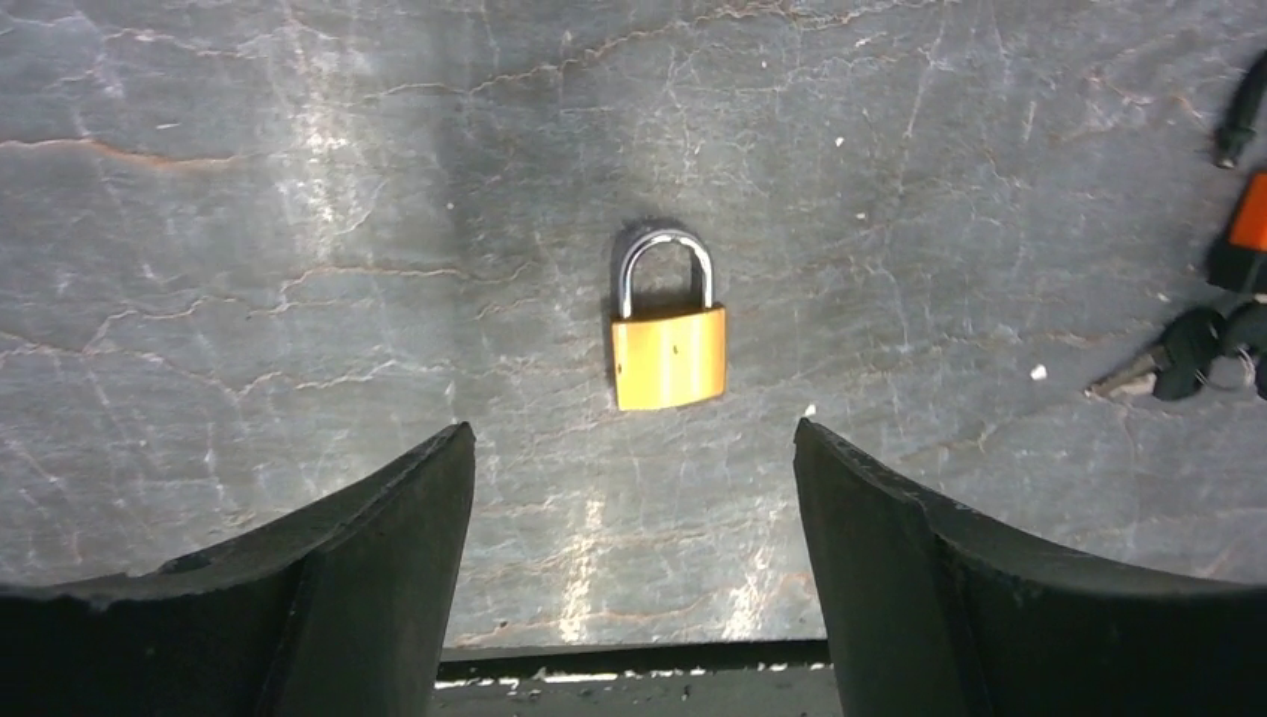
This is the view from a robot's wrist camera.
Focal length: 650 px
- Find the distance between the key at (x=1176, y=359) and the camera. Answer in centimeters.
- Roughly 26.1 centimetres from the viewpoint.
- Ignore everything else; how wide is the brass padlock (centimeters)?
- I'd put it at 3.5 centimetres.
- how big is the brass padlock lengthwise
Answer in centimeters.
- Roughly 5.5 centimetres at its longest.
